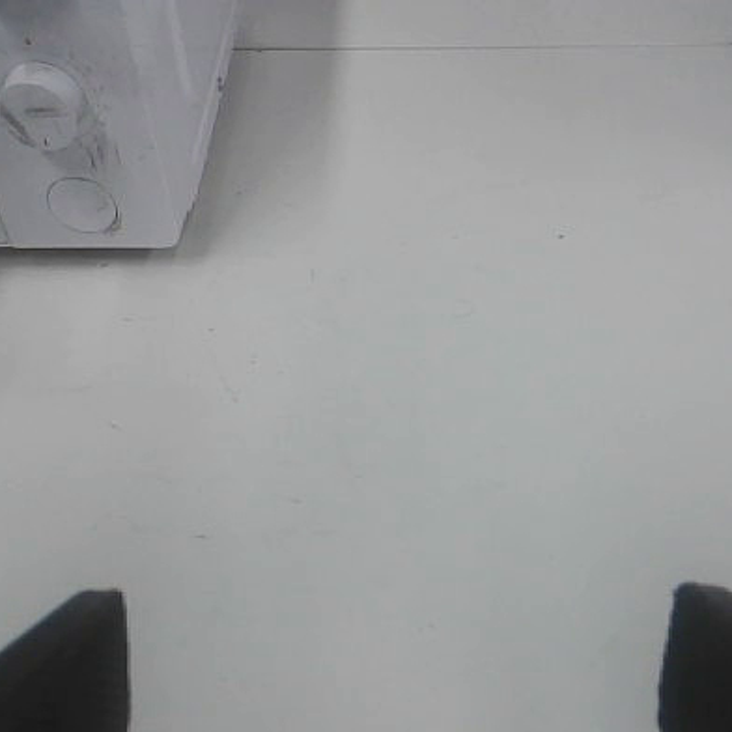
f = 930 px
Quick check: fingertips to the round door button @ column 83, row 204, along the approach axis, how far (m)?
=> Around 0.403 m to go.
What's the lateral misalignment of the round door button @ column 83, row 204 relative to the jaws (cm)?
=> 15.7 cm left, approximately.
